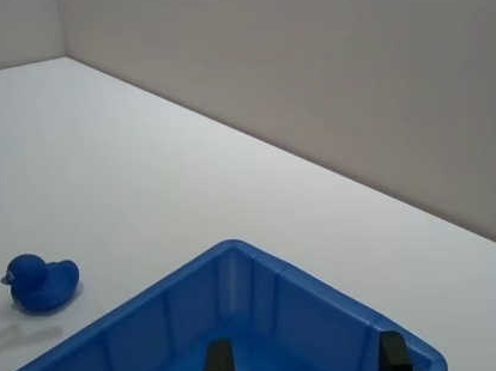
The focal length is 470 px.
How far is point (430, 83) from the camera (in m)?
0.472
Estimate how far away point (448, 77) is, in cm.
45.9
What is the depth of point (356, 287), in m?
0.421
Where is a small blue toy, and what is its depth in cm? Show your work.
Location: (43, 285)
Endpoints: (35, 312), (43, 260)
Span in pixels = sqrt((43 - 35)^2 + (312 - 260)^2) = 53 px
Physical span: about 4.1 cm
Distance = focal length * physical span / span in pixels = 470 * 4.1 / 53 = 36.4 cm
